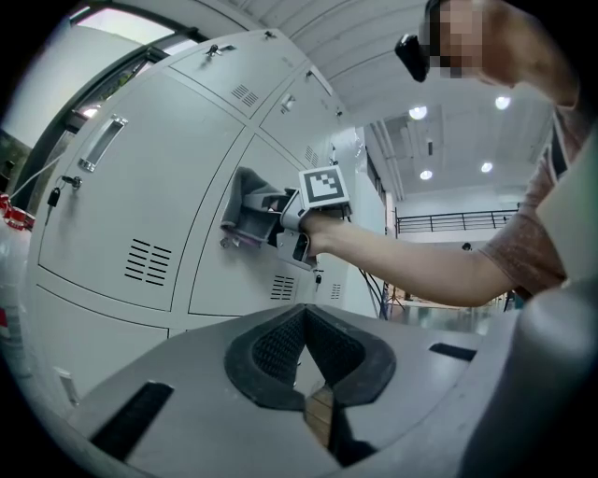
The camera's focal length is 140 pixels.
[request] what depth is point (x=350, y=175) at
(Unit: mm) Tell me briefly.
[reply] The range from the camera to point (x=350, y=175) is 727 mm.
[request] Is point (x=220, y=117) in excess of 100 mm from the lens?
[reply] Yes
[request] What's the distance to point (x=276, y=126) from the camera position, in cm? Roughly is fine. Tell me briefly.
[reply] The z-distance from the camera to point (x=276, y=126) is 35 cm.
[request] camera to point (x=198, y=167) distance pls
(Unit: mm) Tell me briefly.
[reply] In camera coordinates, point (x=198, y=167) has a depth of 211 mm.
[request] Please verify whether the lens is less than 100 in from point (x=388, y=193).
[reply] No
